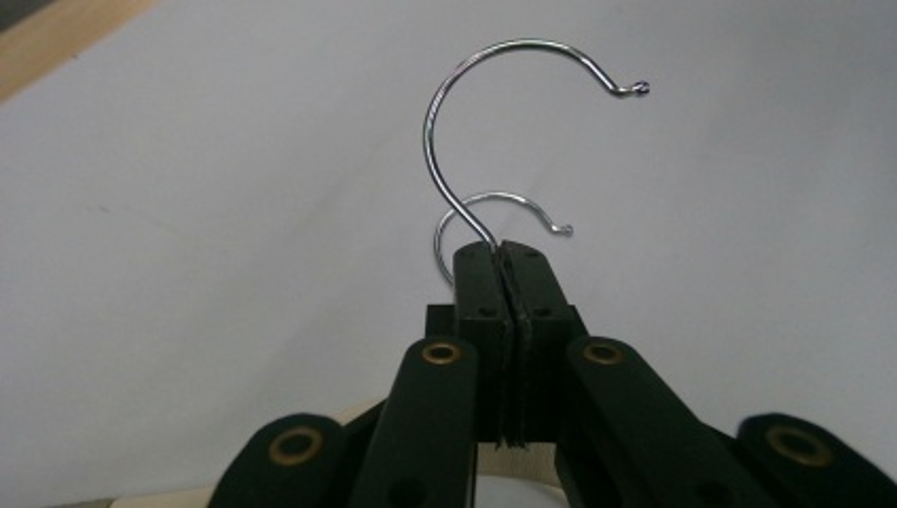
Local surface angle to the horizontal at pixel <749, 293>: 0 degrees
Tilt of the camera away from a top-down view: 27 degrees
